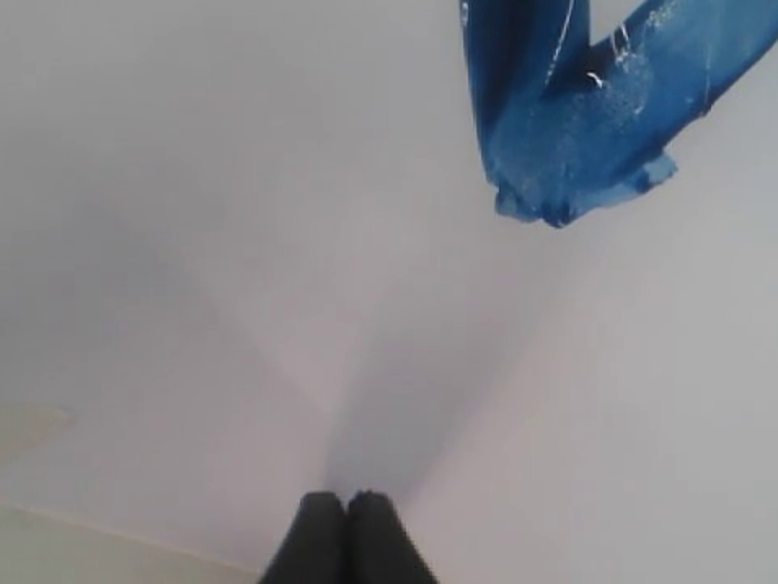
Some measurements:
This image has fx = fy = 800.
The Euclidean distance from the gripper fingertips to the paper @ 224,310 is 1.6 in.
